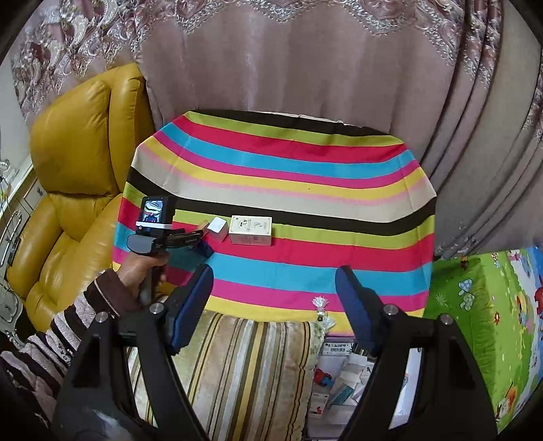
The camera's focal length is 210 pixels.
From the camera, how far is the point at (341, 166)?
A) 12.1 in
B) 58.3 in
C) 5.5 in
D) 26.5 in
D
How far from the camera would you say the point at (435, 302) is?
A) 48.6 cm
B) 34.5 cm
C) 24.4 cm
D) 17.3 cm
A
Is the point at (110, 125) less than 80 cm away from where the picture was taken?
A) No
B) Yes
B
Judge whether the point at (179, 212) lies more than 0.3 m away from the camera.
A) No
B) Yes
B
